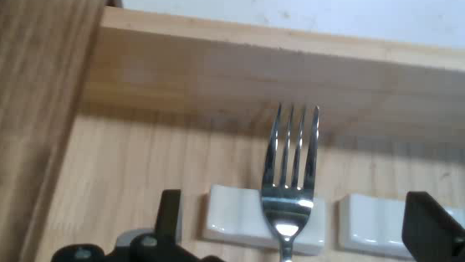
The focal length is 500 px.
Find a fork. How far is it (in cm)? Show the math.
Position in the image: (287, 203)
Opposite edges: (261, 193), (312, 197)
Apparent size = sqrt((312 - 261)**2 + (197 - 193)**2) = 51 px
Physical size ~ 3.1 cm
Distance from the camera = focal length * physical size / apparent size = 500 * 3.1 / 51 = 30.4 cm
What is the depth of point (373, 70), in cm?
29.0
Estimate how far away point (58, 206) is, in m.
0.325
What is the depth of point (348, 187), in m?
0.338
